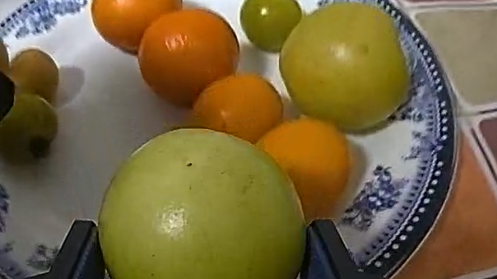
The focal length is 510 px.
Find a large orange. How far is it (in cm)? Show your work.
Pixel: (188, 50)
Edges: (147, 82), (225, 21)
Span in the image = √((225 - 147)² + (82 - 21)²) = 99 px
True span ≈ 3.9 cm
Distance from the camera = focal length × true span / span in the image = 510 × 3.9 / 99 = 20.1 cm
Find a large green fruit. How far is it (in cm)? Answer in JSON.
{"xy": [202, 225], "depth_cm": 10.0}
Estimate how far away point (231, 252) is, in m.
0.099
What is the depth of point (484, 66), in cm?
22.3
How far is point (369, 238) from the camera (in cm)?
15.7
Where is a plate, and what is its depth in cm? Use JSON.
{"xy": [10, 217], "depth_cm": 17.5}
